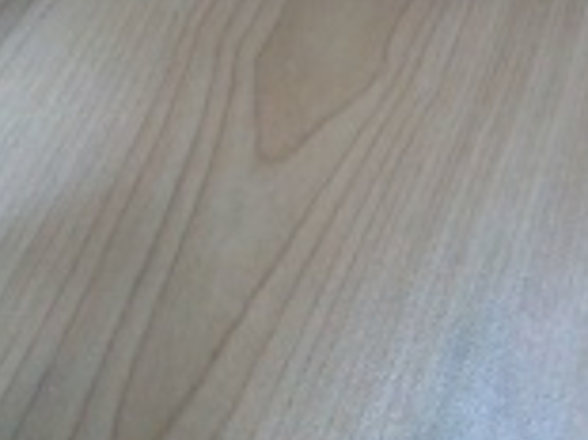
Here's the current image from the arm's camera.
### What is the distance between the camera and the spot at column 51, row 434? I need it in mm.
Looks like 113 mm.

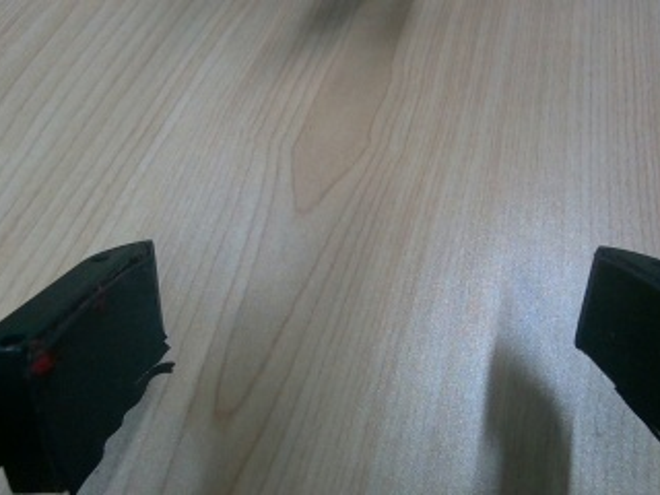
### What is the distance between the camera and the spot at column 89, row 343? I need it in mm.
Looks like 67 mm.

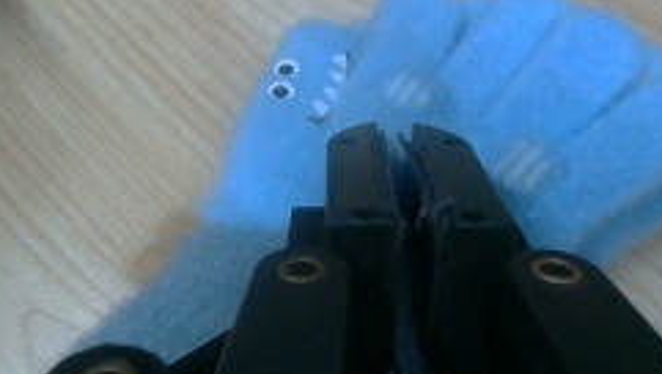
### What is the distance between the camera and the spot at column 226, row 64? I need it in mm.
Looks like 155 mm.

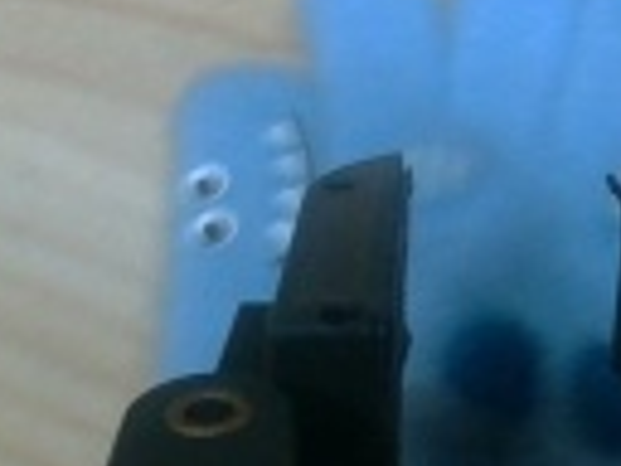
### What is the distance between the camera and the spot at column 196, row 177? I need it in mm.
Looks like 147 mm.

